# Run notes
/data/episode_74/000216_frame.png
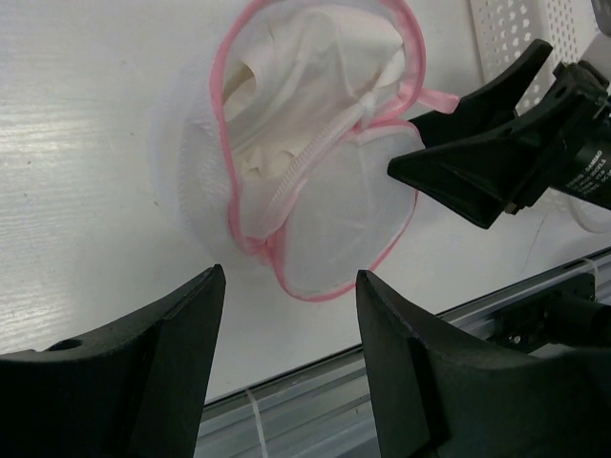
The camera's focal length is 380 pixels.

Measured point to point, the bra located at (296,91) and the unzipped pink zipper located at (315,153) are 3.8cm apart.
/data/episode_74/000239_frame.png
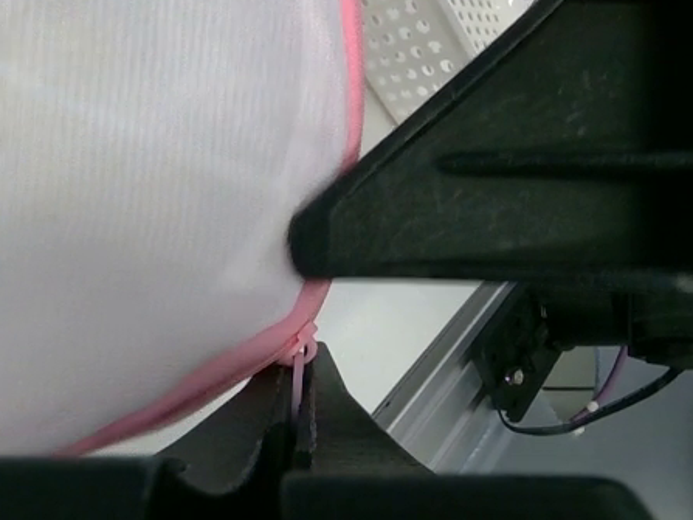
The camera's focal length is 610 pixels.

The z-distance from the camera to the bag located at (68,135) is 10.7cm.
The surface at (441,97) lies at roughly 12.1cm from the camera.
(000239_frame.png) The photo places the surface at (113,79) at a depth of 11.0cm.
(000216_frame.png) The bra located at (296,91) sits 21.8cm from the camera.
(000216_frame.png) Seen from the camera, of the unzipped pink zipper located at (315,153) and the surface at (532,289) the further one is the surface at (532,289).
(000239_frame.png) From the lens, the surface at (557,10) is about 11.9cm away.
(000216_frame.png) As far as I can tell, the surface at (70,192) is 24.9cm from the camera.
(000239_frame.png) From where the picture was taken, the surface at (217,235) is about 11.4cm away.
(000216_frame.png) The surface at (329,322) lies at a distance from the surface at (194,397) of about 24.7cm.
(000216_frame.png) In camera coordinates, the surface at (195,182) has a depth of 28.1cm.
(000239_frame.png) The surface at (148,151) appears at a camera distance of 11.0cm.
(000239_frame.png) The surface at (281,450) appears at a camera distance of 8.1cm.
